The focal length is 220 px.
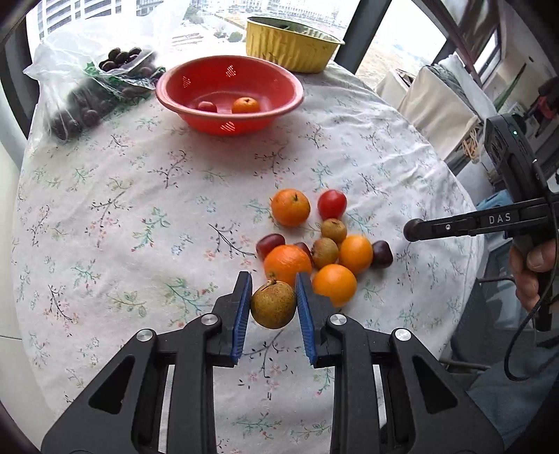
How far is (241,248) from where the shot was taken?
19.8cm

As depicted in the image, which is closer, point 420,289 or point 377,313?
point 377,313

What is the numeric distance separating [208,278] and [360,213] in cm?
18.5

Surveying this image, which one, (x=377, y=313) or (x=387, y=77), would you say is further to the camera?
(x=387, y=77)

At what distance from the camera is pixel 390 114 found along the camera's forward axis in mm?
397

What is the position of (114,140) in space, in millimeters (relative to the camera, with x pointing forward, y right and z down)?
(219, -215, -113)

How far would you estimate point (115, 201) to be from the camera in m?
0.186

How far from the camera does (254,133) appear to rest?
27.0cm

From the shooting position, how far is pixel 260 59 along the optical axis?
0.280 m

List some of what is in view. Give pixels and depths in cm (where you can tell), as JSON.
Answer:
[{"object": "red bowl", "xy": [195, 105]}, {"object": "flowered tablecloth", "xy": [139, 210], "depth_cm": 19.0}, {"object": "small brown pear", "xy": [272, 305], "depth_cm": 10.4}]

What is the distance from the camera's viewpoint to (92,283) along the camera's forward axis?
0.145m

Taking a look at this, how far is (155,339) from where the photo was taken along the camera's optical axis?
64 millimetres

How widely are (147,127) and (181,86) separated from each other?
8.1 cm

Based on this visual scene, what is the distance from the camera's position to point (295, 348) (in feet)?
0.548

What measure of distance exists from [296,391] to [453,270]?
296 millimetres

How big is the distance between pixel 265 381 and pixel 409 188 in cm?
33.2

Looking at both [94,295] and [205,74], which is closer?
[94,295]

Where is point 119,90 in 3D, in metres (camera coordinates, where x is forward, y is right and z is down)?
(0.218, -0.232, -0.201)
